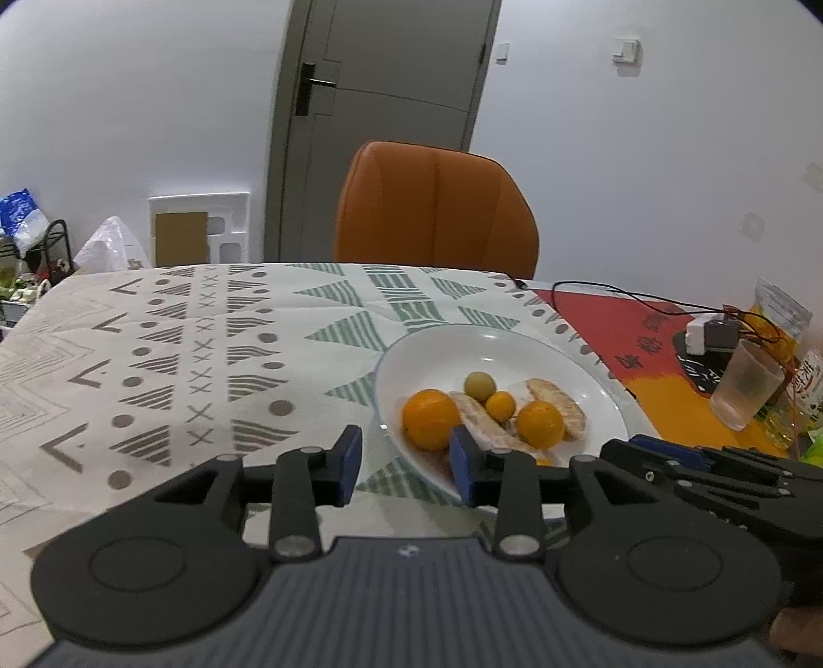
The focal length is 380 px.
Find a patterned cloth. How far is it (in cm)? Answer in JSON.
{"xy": [179, 359], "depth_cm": 29.4}
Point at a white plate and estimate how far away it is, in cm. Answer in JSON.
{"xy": [515, 349], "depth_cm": 35.0}
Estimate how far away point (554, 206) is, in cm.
116.8
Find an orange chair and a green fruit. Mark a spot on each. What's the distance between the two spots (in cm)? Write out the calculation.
Orange chair: at (437, 210), depth ≈ 79.5 cm
Green fruit: at (479, 385), depth ≈ 30.8 cm
Difference across the image ≈ 32.1 cm
Depth difference = 79.5 - 30.8 = 48.7 cm
Straight-line distance = sqrt(difference across the image^2 + depth difference^2) = sqrt(32.1^2 + 48.7^2) = 58.3 cm
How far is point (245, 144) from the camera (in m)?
1.32
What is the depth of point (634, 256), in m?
0.89
